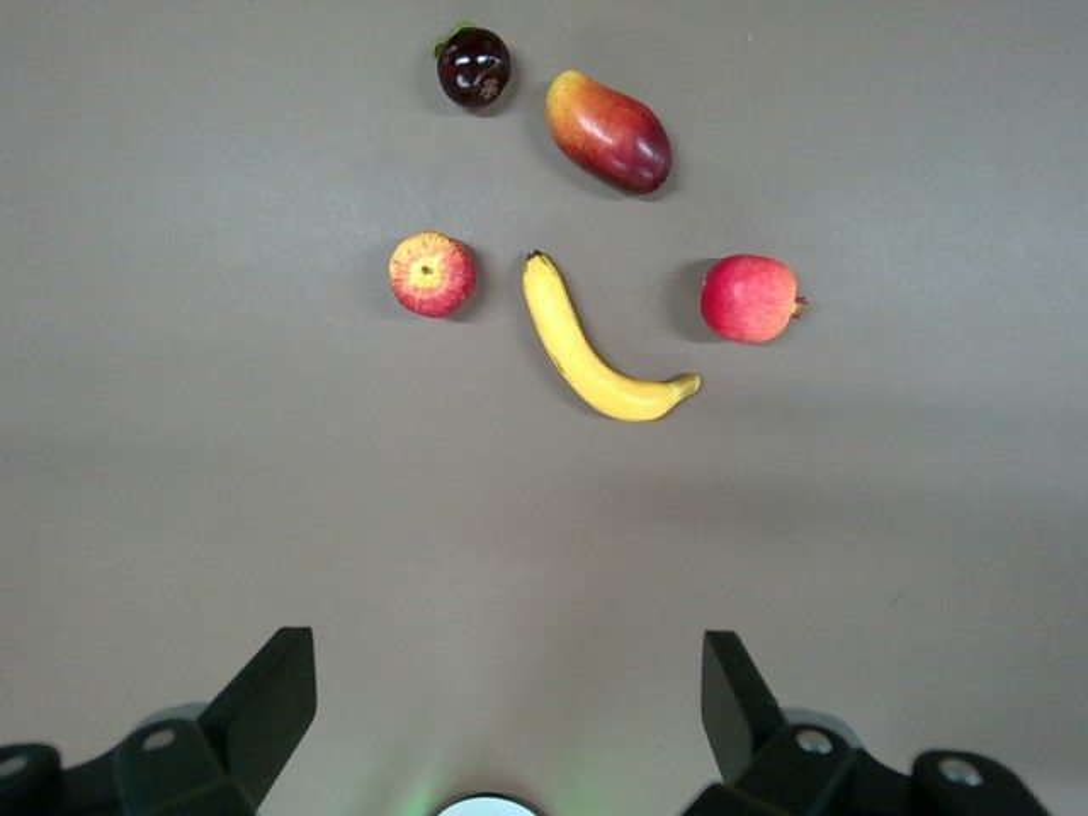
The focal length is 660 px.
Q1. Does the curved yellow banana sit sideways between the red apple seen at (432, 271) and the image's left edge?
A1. no

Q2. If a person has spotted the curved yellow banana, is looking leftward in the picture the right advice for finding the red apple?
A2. yes

